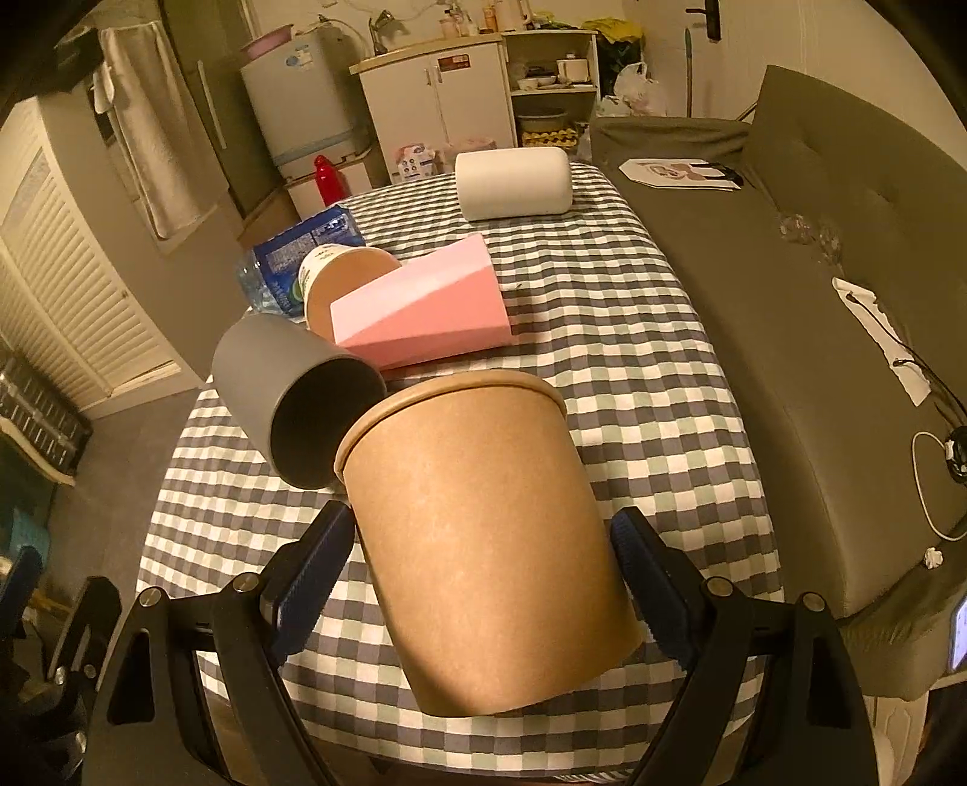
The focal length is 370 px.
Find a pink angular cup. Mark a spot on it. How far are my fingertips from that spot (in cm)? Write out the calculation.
Where the fingertips would meet: at (486, 508), depth ~ 12.9 cm
Pink angular cup: at (423, 309), depth ~ 18.4 cm
Ahead = object depth - fingertip depth = 18.4 - 12.9 = 5.5 cm
Right of the fingertips ~ -3.1 cm
Down from the fingertips ~ -8.6 cm
Straight-line distance = sqrt(ahead**2 + right**2 + down**2) = sqrt(5.5**2 + (-3.1)**2 + (-8.6)**2) = 10.7 cm
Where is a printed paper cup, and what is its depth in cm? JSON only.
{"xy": [339, 279], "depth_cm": 20.1}
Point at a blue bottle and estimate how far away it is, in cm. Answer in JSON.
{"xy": [303, 248], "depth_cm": 25.1}
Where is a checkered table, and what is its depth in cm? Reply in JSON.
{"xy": [641, 387], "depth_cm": 18.6}
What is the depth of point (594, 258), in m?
0.264
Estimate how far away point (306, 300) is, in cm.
19.9
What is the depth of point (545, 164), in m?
0.270
